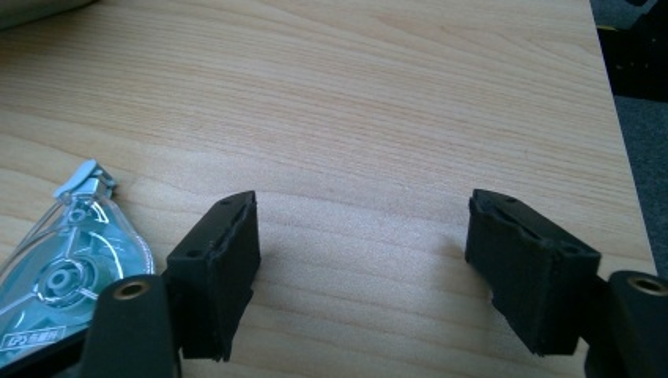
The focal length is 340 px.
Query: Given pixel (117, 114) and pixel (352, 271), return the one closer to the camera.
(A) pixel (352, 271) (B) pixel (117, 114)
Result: A
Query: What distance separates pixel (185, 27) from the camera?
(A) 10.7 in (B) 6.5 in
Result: B
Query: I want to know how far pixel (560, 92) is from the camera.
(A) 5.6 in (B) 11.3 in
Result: A
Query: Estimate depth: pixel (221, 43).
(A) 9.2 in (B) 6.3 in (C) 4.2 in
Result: B
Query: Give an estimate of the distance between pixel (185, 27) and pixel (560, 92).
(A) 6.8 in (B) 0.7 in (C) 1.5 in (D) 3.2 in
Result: A
